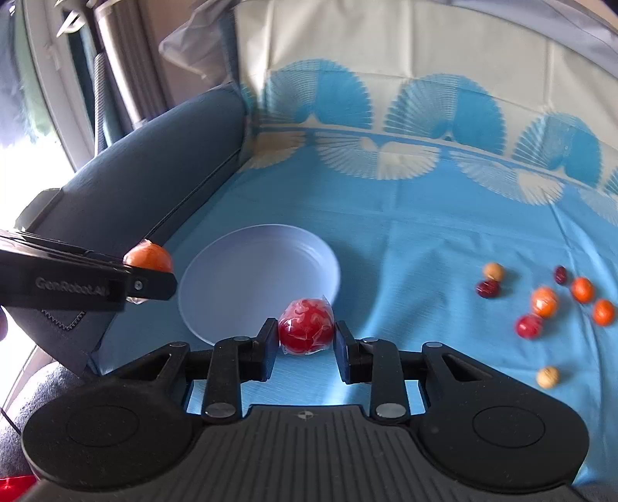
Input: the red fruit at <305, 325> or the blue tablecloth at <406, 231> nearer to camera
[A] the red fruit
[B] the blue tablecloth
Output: A
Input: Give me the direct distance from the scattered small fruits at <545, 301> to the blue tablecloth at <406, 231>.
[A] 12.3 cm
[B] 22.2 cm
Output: B
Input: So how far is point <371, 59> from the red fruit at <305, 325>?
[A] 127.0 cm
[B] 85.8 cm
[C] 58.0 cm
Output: C
